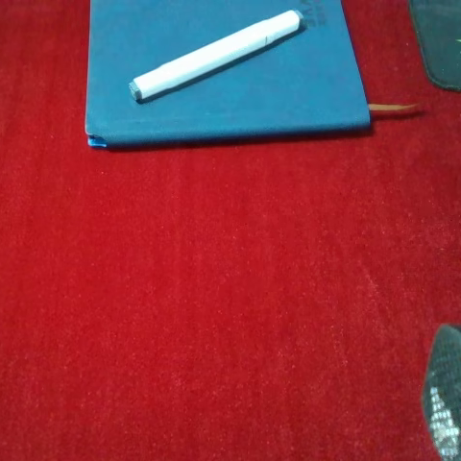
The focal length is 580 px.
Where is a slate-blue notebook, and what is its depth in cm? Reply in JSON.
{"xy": [297, 86], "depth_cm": 44.6}
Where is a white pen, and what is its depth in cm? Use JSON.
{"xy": [261, 34], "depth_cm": 45.8}
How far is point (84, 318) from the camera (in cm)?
37.5
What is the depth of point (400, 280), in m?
0.373
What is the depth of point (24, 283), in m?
0.391
